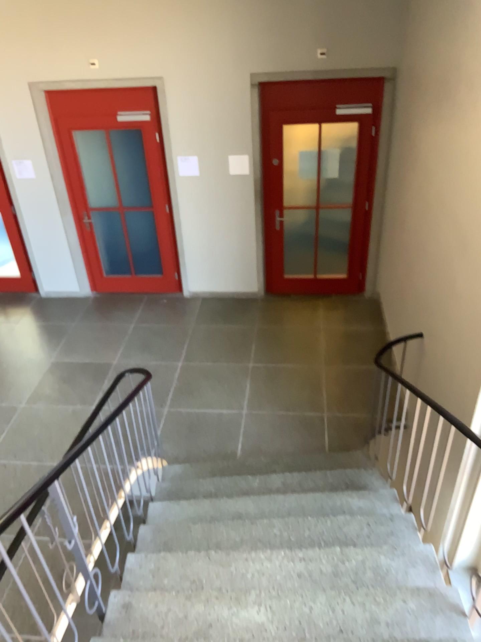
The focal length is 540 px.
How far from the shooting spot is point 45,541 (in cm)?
347

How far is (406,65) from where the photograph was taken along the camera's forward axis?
486 cm

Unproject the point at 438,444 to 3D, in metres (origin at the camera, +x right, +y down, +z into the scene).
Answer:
(1.24, 0.81, 3.35)

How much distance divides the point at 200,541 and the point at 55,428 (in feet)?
7.39

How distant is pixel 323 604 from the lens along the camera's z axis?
2482 millimetres

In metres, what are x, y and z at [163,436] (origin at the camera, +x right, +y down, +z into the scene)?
(-0.66, 1.05, 4.64)

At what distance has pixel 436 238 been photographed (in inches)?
146

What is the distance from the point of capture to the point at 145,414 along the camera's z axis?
339cm

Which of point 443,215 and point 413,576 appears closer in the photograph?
point 413,576

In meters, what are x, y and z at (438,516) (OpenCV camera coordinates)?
(1.28, 1.30, 3.47)

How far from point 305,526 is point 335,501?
42 cm

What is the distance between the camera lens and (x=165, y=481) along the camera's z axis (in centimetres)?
397

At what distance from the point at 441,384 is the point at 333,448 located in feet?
3.85

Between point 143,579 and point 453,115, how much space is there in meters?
3.18

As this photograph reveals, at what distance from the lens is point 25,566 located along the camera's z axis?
311 centimetres

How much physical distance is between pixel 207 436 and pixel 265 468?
69cm

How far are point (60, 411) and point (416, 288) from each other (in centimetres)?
330

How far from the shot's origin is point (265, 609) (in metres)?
2.47

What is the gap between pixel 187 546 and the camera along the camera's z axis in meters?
2.93
